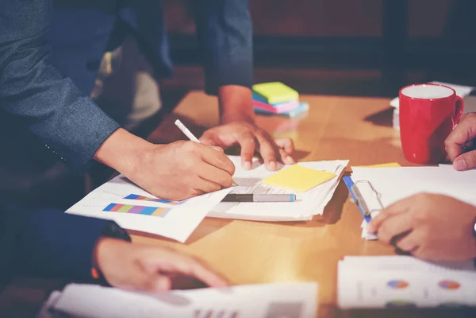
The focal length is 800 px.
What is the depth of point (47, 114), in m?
1.135
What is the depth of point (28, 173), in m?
1.564
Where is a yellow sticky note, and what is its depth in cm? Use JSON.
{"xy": [298, 178], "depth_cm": 111.8}
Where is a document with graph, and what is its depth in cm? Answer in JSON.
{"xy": [146, 208], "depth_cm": 106.0}
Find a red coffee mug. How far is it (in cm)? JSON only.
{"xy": [428, 121], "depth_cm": 114.2}
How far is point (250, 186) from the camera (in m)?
1.112
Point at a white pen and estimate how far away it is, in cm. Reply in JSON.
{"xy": [192, 137], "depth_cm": 119.8}
